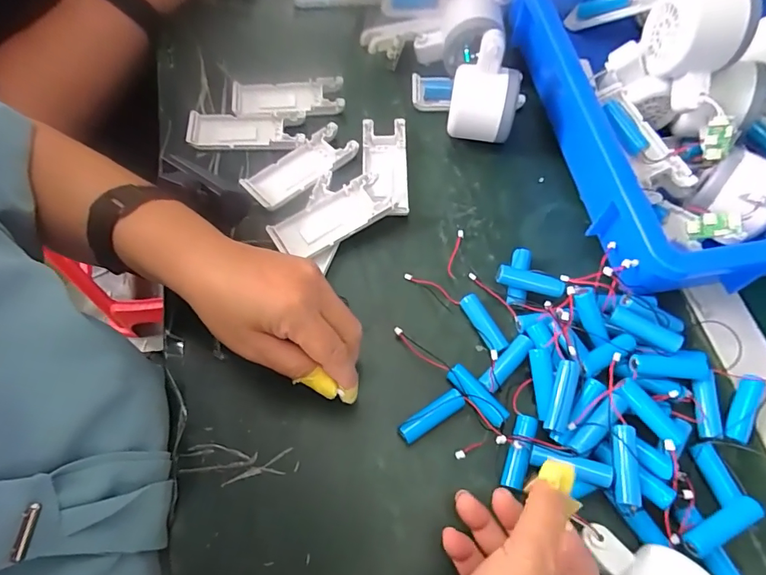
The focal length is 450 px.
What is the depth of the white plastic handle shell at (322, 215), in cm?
37.8
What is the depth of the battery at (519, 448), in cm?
30.6
